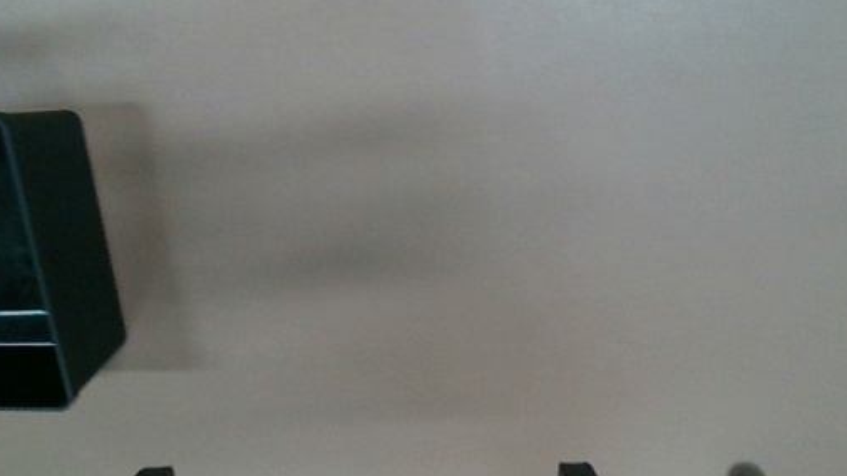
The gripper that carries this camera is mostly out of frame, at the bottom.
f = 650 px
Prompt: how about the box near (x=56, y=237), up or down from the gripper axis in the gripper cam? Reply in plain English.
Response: Up in the wrist-cam view.

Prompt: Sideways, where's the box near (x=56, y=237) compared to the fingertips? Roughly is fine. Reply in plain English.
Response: Probably 263 mm to the left.

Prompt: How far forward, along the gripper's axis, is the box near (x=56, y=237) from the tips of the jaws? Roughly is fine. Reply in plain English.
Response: Roughly 347 mm ahead of the tips.

